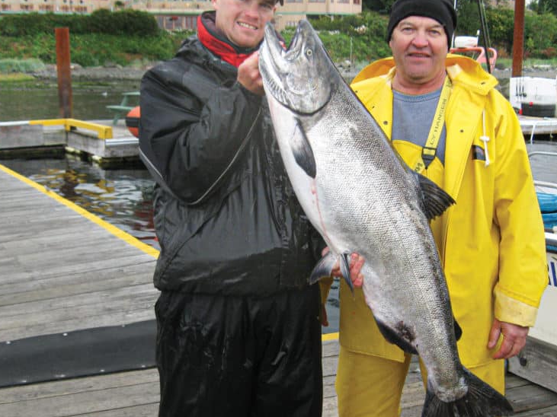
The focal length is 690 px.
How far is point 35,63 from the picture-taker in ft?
176

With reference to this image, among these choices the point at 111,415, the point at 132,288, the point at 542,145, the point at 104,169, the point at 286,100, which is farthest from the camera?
the point at 542,145

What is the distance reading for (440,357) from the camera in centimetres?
242

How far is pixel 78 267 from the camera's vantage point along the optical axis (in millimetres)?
6466

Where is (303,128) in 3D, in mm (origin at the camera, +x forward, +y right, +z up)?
(2203, 81, 254)

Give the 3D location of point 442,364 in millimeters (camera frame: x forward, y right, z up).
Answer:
(2431, 578, -552)

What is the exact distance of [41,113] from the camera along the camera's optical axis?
1187 inches

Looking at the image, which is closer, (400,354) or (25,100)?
(400,354)

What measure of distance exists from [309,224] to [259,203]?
0.74ft

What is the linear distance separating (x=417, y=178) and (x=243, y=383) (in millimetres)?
943

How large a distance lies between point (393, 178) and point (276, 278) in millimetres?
525

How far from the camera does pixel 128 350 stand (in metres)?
4.53

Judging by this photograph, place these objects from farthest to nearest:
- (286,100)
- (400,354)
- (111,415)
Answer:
(111,415) → (400,354) → (286,100)

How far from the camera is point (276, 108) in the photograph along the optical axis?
2.20m

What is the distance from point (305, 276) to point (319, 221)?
24 cm

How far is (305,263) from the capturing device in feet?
8.02

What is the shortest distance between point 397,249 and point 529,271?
24.3 inches

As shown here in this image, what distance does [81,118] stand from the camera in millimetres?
27781

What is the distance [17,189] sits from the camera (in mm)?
10448

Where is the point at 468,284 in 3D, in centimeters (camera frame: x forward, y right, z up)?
(266, 74, -30)

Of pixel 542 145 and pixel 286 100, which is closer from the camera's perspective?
pixel 286 100

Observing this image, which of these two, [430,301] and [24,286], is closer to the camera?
[430,301]

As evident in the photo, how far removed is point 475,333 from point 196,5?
67.9 m
